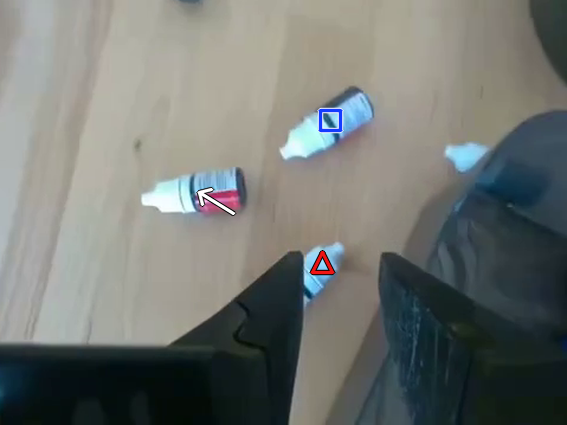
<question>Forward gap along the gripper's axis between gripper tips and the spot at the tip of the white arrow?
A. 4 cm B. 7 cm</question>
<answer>B</answer>
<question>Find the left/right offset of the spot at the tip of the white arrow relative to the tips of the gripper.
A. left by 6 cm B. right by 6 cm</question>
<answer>A</answer>
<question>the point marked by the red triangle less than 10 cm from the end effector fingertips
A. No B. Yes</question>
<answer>B</answer>
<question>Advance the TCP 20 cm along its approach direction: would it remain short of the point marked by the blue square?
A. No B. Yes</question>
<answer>A</answer>
